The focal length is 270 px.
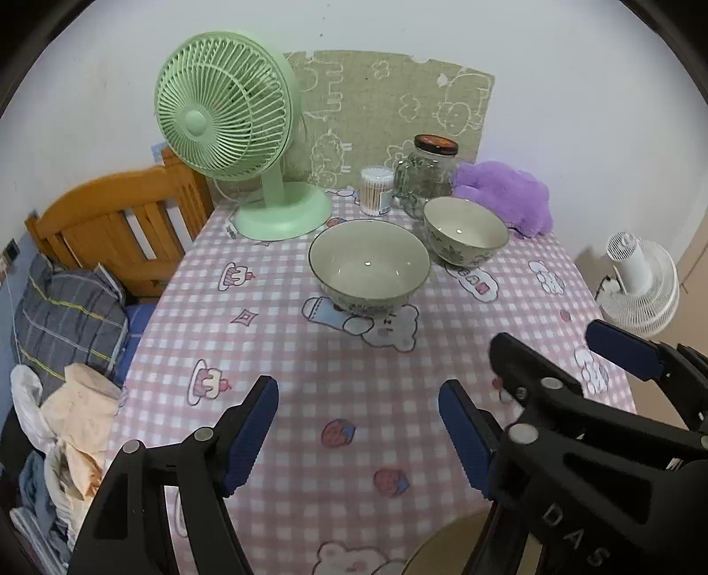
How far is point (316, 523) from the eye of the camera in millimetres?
174

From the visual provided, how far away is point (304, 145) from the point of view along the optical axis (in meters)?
0.427

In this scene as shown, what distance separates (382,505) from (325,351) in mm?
163

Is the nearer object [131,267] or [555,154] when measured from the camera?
[555,154]

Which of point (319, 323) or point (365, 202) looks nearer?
point (319, 323)

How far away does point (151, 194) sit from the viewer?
43.9 cm

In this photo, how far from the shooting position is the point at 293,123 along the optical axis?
9.17 inches

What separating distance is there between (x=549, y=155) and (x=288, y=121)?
1.675 ft

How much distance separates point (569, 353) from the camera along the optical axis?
28.1 cm

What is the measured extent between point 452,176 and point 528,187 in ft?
0.527

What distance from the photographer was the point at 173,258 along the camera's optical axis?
23.71 inches

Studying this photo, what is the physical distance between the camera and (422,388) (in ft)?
0.842

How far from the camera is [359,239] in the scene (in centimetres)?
31.0

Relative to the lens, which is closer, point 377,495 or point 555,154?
point 377,495

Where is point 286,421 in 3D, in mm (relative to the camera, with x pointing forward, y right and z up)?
(231, -65, -104)

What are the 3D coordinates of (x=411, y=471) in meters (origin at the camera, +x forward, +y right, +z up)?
(0.206, 0.048, -0.143)

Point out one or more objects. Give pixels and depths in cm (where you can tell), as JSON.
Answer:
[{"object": "cotton-swab tub", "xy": [376, 189], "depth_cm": 39.8}, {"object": "green desk fan", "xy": [235, 132], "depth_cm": 22.2}, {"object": "purple plush", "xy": [509, 198], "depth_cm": 39.6}, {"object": "glass jar", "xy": [426, 176]}, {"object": "wooden headboard", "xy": [110, 221]}]

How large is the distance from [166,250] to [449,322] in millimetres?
687
